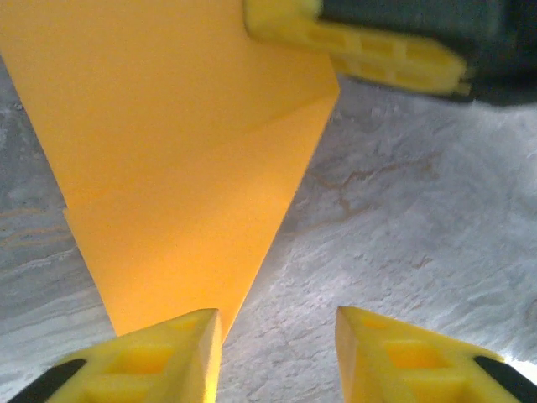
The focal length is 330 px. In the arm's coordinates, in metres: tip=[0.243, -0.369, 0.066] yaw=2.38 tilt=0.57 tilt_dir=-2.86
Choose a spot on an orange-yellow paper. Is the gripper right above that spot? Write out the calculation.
Orange-yellow paper: pixel (172, 234)
Going straight down, the gripper lands at: (249, 296)
Gap right in the image: about -0.028 m
Gap up in the image: about 0.024 m
Image right, in the arm's axes = (cos(yaw), sin(yaw)) = (cos(2.38), sin(2.38)) = (-0.724, 0.690)
Image up, in the arm's axes = (-sin(yaw), cos(yaw)) = (-0.690, -0.724)
Move = gap right * image right + gap up * image up = -0.028 * (-0.724, 0.690) + 0.024 * (-0.690, -0.724) = (0.004, -0.037) m
Target = tip + move = (0.243, -0.369) + (0.004, -0.037) = (0.247, -0.406) m
Length of the move = sqrt(0.004^2 + (-0.037)^2) = 0.037 m
Lined up (within 0.02 m)? 0.037 >= 0.02, so no
